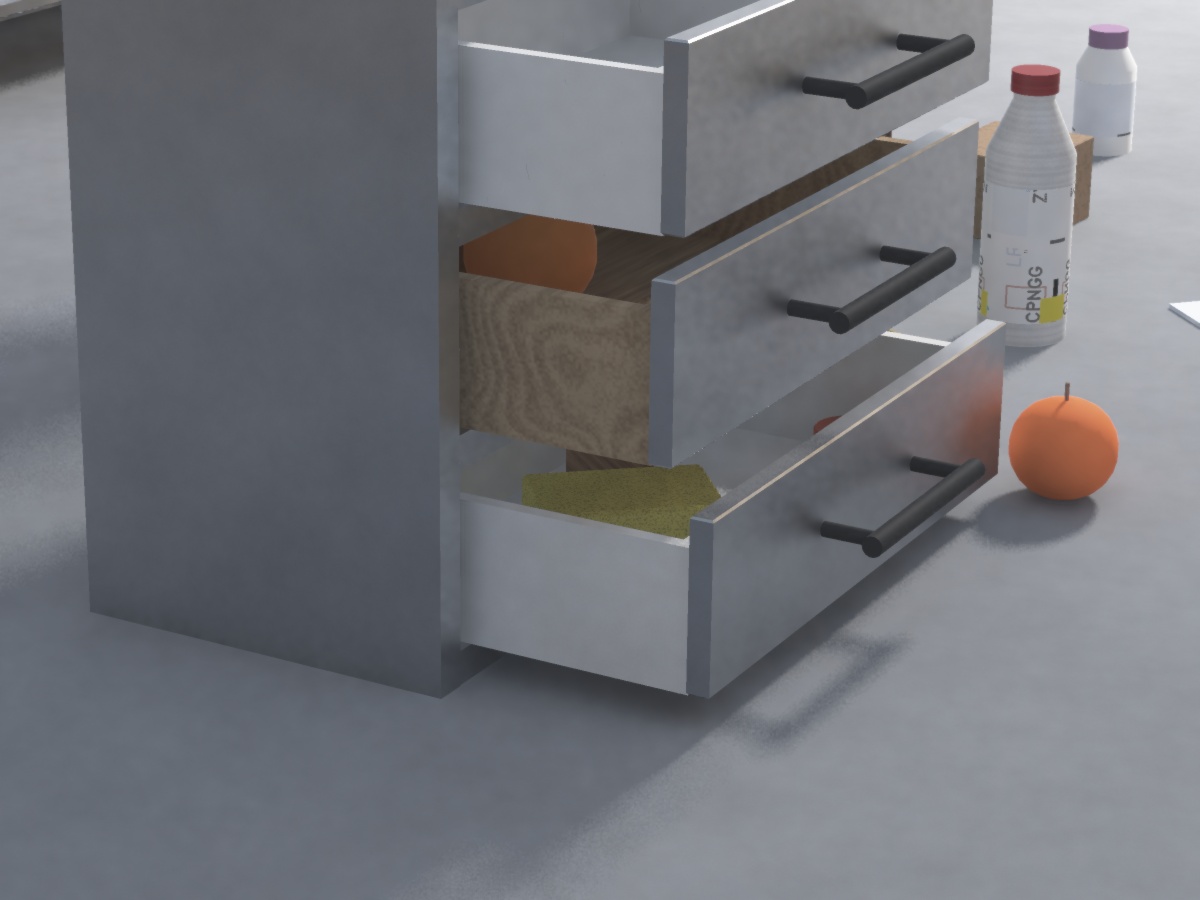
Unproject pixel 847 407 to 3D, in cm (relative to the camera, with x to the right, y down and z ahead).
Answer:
(13.6, -2.3, 176.4)

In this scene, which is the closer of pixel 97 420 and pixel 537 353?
pixel 537 353

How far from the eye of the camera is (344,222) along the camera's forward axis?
145.0 cm

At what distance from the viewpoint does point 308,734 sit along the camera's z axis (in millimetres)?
1467

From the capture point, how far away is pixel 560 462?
1.74 meters

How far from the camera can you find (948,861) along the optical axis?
4.447ft

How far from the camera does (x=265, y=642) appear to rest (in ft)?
5.08

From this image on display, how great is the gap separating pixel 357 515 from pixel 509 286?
0.443 ft

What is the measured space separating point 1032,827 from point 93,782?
0.41m

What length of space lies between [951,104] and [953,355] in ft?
3.21

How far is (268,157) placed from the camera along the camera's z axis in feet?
4.79

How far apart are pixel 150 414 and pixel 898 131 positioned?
3.617 ft

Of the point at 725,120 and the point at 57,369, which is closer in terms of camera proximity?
the point at 725,120

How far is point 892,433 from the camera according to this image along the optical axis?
5.246 ft

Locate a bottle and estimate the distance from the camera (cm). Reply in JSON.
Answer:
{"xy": [1028, 214], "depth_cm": 198.3}

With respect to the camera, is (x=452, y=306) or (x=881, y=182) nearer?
(x=452, y=306)

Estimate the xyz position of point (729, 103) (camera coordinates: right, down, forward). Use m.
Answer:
(0.057, -0.152, 1.411)

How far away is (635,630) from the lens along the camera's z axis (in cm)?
147.3
